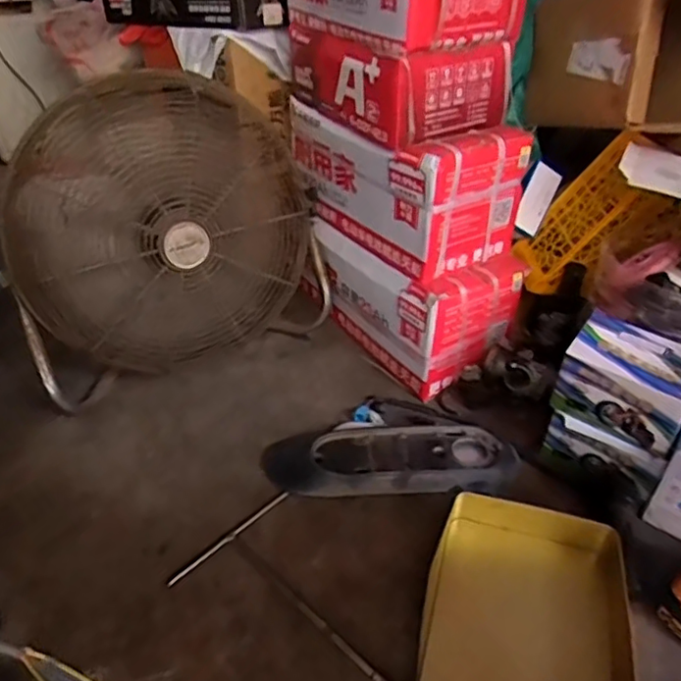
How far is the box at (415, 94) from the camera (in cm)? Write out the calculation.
Opposite edges: (292, 83), (508, 100)
Actual size ≈ 35.1 cm
Size in the image = √((508 − 292)² + (100 − 83)²) = 217 px
Focal length ≈ 600 px
Depth = focal length × actual size ÷ size in the image = 600 × 35.1 ÷ 217 = 97.1 cm
